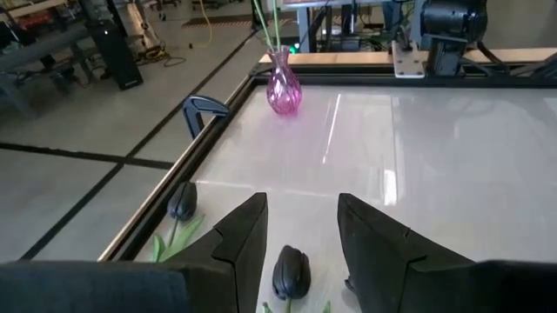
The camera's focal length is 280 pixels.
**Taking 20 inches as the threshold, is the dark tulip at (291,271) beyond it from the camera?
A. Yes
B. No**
B. No

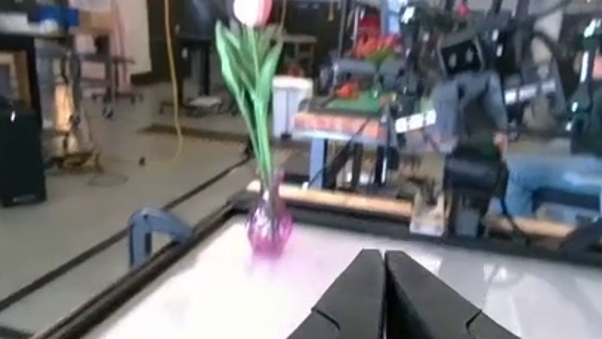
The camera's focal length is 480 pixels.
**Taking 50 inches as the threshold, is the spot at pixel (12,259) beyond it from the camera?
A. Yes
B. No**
A. Yes

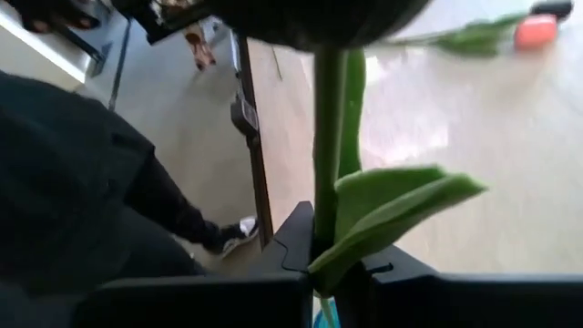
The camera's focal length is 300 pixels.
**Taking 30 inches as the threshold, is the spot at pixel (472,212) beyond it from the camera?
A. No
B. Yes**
A. No

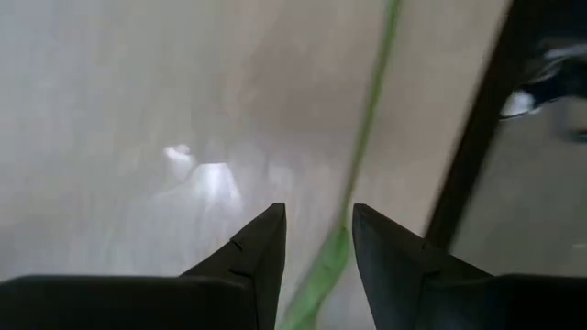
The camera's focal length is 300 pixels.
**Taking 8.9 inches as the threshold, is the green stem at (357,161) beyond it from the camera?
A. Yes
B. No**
B. No

